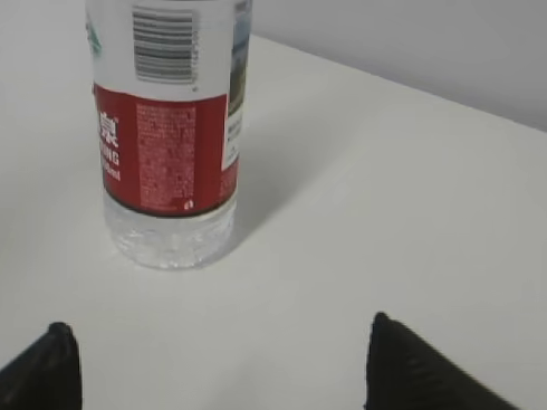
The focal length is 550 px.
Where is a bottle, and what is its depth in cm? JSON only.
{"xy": [169, 54], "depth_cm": 18.6}
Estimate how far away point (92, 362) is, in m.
0.21
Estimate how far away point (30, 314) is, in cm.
23.0
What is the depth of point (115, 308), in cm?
23.5
